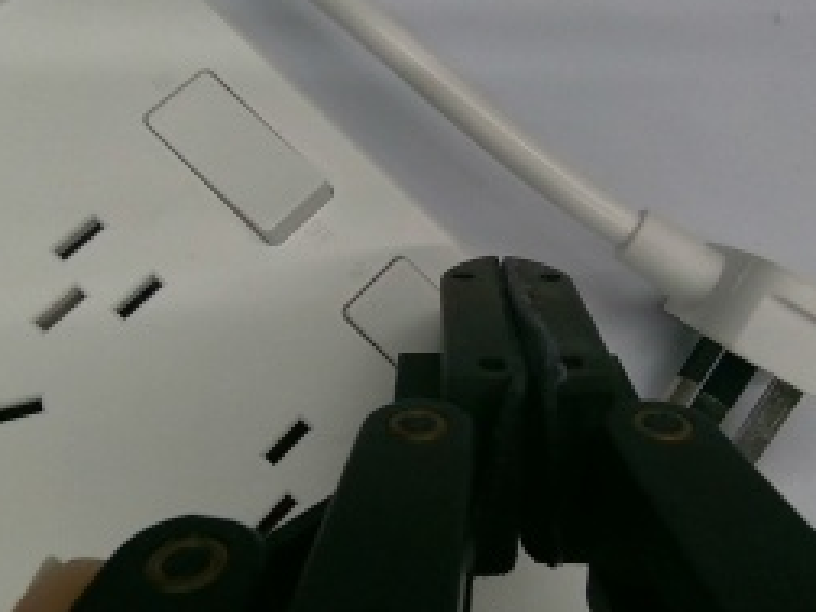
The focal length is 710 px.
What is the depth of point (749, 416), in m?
0.135
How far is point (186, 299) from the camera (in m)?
0.107
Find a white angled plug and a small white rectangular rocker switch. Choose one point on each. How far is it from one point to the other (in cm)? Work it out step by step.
White angled plug: at (788, 351), depth ≈ 11.6 cm
Small white rectangular rocker switch: at (390, 306), depth ≈ 11.2 cm
Offset in the image plane ≈ 6.6 cm
Depth offset = 11.6 − 11.2 = 0.4 cm
Straight-line distance = √(offset in the image plane² + depth offset²) = √(6.6² + 0.4²) = 6.6 cm
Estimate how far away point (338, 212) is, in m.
0.114
